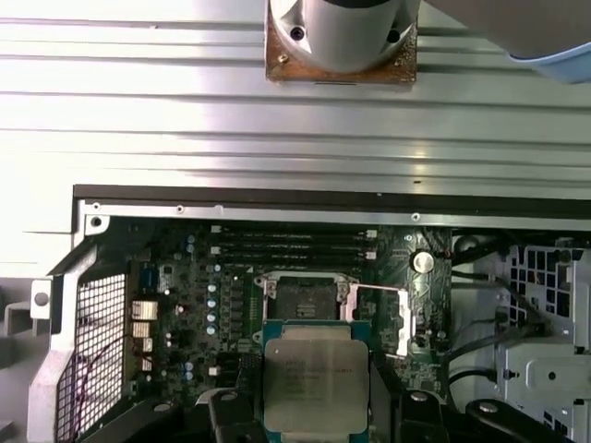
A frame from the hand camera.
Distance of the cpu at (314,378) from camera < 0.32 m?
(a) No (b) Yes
(b)
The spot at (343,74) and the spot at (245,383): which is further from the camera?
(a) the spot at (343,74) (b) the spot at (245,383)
(a)
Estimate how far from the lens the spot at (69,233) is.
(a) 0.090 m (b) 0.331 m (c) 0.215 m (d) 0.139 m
(c)
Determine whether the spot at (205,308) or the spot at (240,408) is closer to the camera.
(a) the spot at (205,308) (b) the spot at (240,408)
(b)
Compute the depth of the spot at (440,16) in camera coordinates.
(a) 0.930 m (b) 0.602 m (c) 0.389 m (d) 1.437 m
(c)
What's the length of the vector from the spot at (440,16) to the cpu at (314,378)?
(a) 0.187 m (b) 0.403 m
(b)
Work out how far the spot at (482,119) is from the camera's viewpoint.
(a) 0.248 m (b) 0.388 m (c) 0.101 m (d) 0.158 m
(b)
